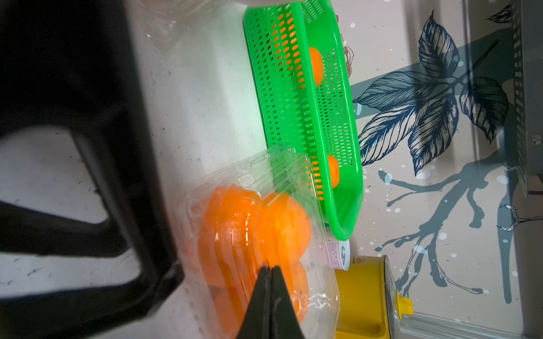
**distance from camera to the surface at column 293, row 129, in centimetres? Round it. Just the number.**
27

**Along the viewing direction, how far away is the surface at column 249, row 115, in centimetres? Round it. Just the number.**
27

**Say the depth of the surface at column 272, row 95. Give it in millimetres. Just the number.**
274

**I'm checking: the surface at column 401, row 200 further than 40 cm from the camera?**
yes

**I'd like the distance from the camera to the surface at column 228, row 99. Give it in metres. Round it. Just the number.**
0.24

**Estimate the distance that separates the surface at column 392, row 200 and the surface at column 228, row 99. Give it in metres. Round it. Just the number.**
0.52

